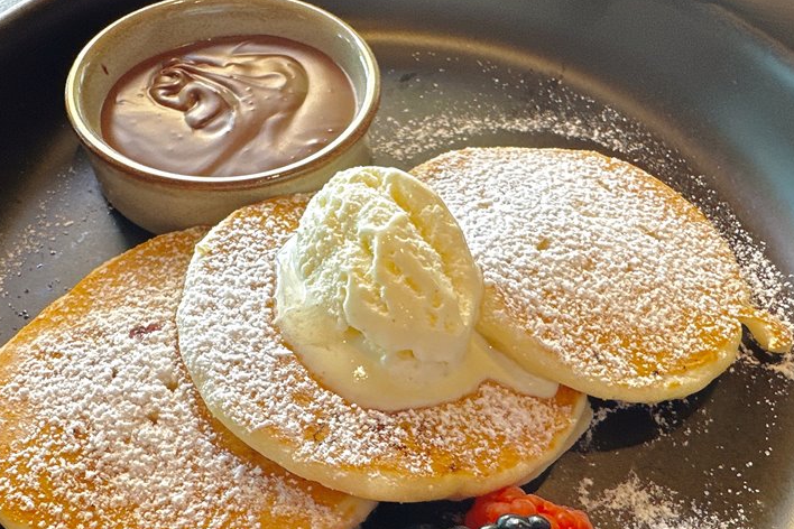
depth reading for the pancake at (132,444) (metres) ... 0.26
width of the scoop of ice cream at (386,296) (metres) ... 0.05
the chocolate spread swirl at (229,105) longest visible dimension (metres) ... 0.06
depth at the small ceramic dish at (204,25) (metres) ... 0.33
